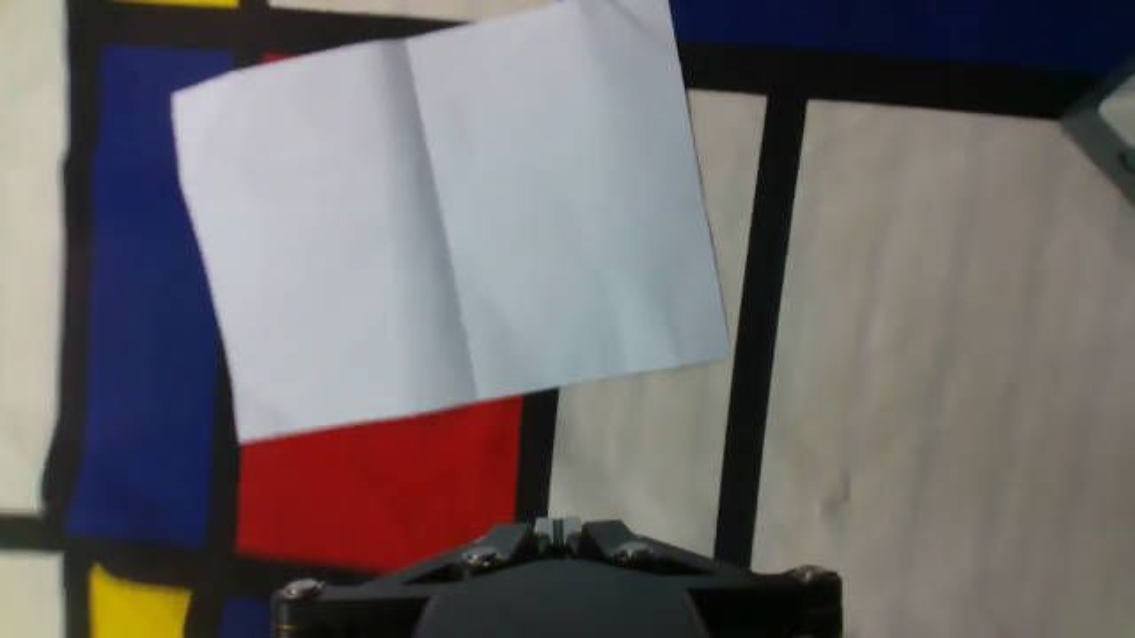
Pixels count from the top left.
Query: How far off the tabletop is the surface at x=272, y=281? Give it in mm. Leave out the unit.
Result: 0
